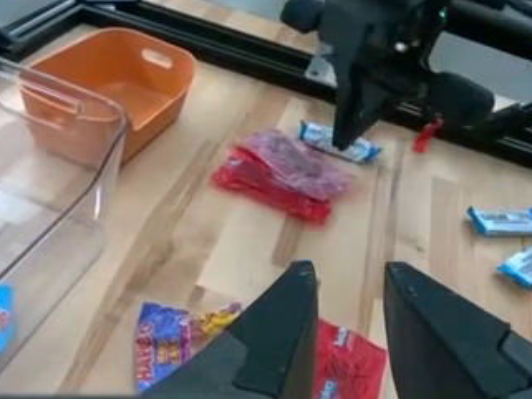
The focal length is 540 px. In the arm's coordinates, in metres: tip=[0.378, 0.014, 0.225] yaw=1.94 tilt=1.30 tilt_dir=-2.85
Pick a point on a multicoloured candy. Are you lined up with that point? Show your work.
Multicoloured candy: at (174, 338)
Going straight down, the gripper lands: below the picture
Error right in the picture ≈ -0.039 m
Error up in the picture ≈ 0.142 m
Picture right, in the arm's axes = (cos(yaw), sin(yaw)) = (cos(1.94), sin(1.94)) = (-0.361, 0.933)
Picture up, in the arm's axes = (-sin(yaw), cos(yaw)) = (-0.933, -0.361)
Move = error right · picture right + error up · picture up = -0.039 · (-0.361, 0.933) + 0.142 · (-0.933, -0.361) = (-0.118, -0.088) m
Target = tip + move = (0.378, 0.014) + (-0.118, -0.088) = (0.260, -0.074) m
Length of the move = √((-0.118)² + (-0.088)²) = 0.147 m
Lined up (within 0.02 m)? 0.147 ≥ 0.02, so no
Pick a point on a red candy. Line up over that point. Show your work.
Red candy: at (348, 386)
Going straight down, the gripper lands: below the picture
Error right in the picture ≈ 0.076 m
Error up in the picture ≈ 0.130 m
Picture right, in the arm's axes = (cos(yaw), sin(yaw)) = (cos(1.94), sin(1.94)) = (-0.361, 0.933)
Picture up, in the arm's axes = (-sin(yaw), cos(yaw)) = (-0.933, -0.361)
Move = error right · picture right + error up · picture up = 0.076 · (-0.361, 0.933) + 0.130 · (-0.933, -0.361) = (-0.149, 0.024) m
Target = tip + move = (0.378, 0.014) + (-0.149, 0.024) = (0.229, 0.038) m
Length of the move = √((-0.149)² + 0.024²) = 0.151 m
Lined up to begin with (within 0.02 m)? 0.151 ≥ 0.02, so no
